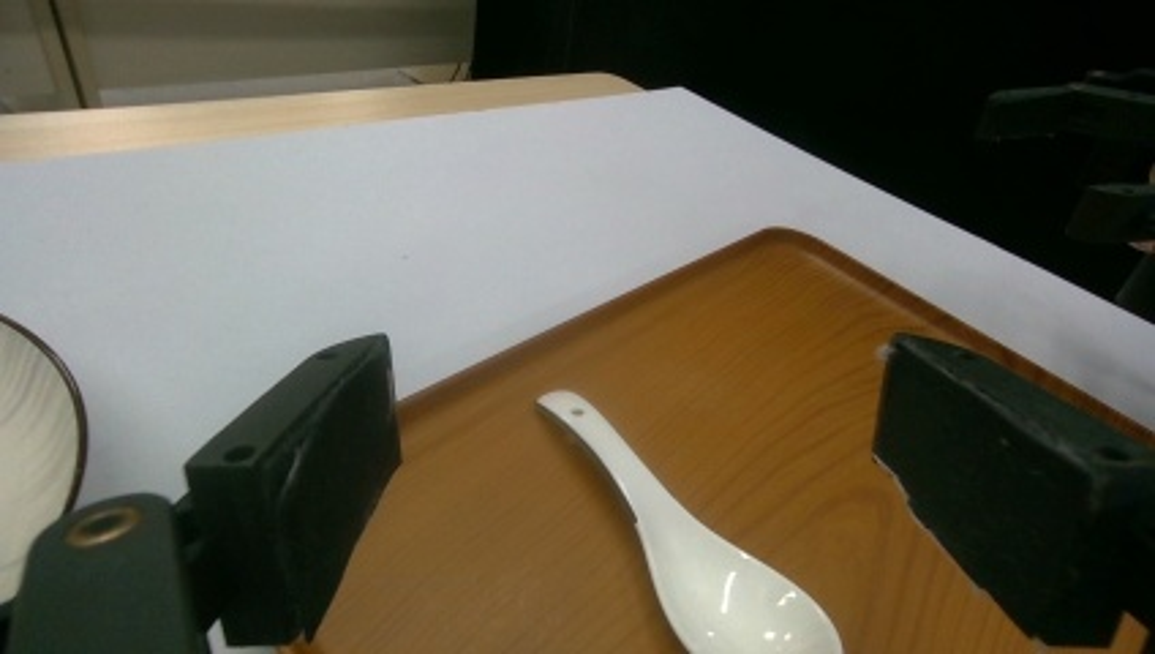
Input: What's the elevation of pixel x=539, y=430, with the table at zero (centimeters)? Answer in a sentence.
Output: It's 0.0 centimetres up.
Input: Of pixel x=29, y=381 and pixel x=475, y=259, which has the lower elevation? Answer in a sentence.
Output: It's pixel x=475, y=259.
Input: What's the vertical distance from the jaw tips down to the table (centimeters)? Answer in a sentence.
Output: The tips are 10.5 centimetres up.
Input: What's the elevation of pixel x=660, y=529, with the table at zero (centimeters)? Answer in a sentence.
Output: It's 1.6 centimetres up.
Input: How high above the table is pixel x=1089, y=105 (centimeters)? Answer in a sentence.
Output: It's 14.0 centimetres up.
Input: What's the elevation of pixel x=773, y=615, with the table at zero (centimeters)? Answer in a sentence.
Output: Its height is 1.9 centimetres.
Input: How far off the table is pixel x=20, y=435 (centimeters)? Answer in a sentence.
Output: It's 1.8 centimetres up.
